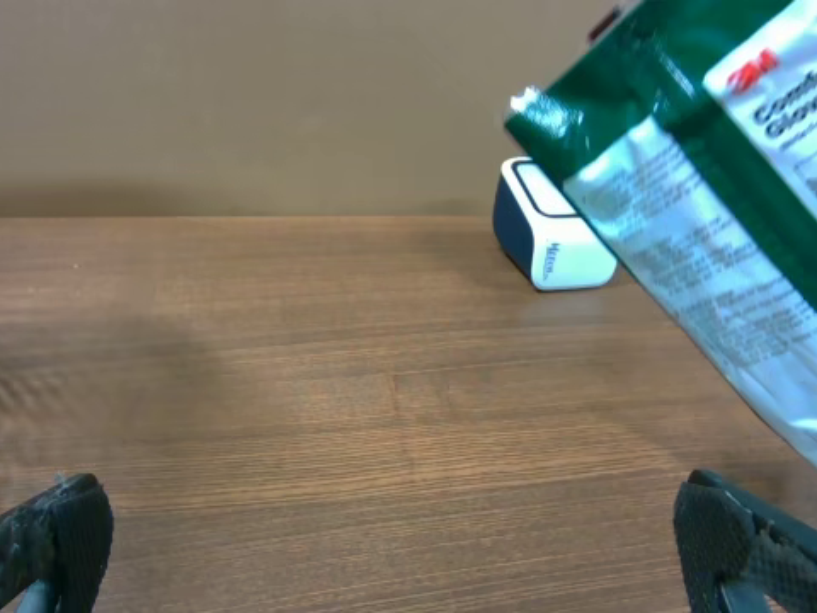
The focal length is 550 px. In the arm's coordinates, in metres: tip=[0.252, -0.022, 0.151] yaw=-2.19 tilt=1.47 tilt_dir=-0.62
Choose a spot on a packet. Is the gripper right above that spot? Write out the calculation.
Packet: pixel (729, 137)
Spot straight below the gripper: below the picture
Offset right in the picture ≈ 0.119 m
Offset up in the picture ≈ 0.143 m
Picture right, in the arm's axes = (cos(yaw), sin(yaw)) = (cos(-2.19), sin(-2.19)) = (-0.580, -0.814)
Picture up, in the arm's axes = (-sin(yaw), cos(yaw)) = (0.814, -0.580)
Move = offset right × picture right + offset up × picture up = 0.119 × (-0.580, -0.814) + 0.143 × (0.814, -0.580) = (0.047, -0.180) m
Goal = tip + move = (0.252, -0.022) + (0.047, -0.180) = (0.299, -0.202) m
Length of the move = √(0.047² + (-0.180)²) = 0.186 m
Lined up (within 0.02 m)? 0.186 ≥ 0.02, so no
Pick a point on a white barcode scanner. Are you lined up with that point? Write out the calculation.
White barcode scanner: pixel (552, 246)
Spot straight below the gripper: below the picture
Offset right in the picture ≈ 0.140 m
Offset up in the picture ≈ 0.371 m
Picture right, in the arm's axes = (cos(yaw), sin(yaw)) = (cos(-2.19), sin(-2.19)) = (-0.580, -0.814)
Picture up, in the arm's axes = (-sin(yaw), cos(yaw)) = (0.814, -0.580)
Move = offset right × picture right + offset up × picture up = 0.140 × (-0.580, -0.814) + 0.371 × (0.814, -0.580) = (0.221, -0.329) m
Goal = tip + move = (0.252, -0.022) + (0.221, -0.329) = (0.473, -0.351) m
Length of the move = √(0.221² + (-0.329)²) = 0.396 m
Lined up (within 0.02 m)? 0.396 ≥ 0.02, so no
